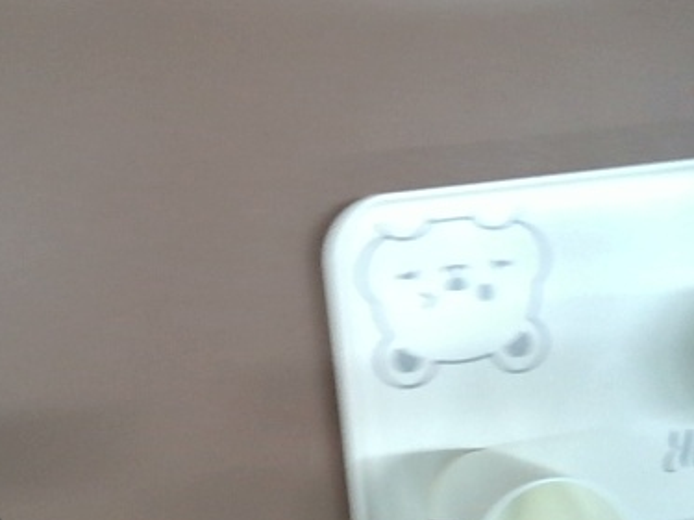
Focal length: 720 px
the spot at <248, 17> depth ... 37.1 cm.
sensor-to-spot at <36, 515> distance ... 35.1 cm.
the spot at <681, 160> range from camera ... 41.8 cm.
3D dist the spot at <36, 515> to the spot at <248, 17> ... 28.1 cm.
